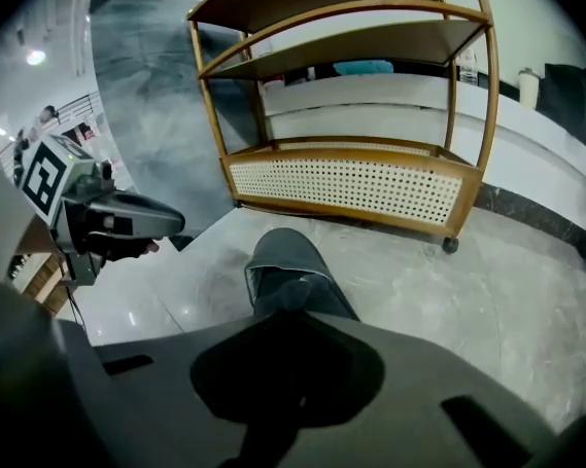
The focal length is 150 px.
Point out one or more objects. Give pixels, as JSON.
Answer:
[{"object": "slipper", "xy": [284, 274]}]

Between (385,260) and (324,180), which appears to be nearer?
(385,260)

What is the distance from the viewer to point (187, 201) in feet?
1.356

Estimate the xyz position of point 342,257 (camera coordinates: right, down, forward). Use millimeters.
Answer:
(106, 51, 322)

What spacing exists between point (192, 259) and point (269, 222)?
9.80 inches

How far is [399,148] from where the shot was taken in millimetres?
417

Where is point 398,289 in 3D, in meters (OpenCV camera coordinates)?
(0.191, 0.101, 0.243)

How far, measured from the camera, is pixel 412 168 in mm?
226

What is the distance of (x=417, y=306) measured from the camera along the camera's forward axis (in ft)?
0.691

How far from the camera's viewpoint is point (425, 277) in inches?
9.65

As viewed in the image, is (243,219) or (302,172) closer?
(302,172)

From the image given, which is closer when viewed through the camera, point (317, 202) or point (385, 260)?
point (385, 260)

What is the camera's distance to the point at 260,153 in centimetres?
36.9

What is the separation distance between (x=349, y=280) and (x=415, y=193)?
0.690ft

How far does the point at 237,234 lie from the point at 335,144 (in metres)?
0.467

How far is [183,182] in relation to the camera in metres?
0.387

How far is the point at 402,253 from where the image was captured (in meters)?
0.300

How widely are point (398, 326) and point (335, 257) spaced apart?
0.177 m
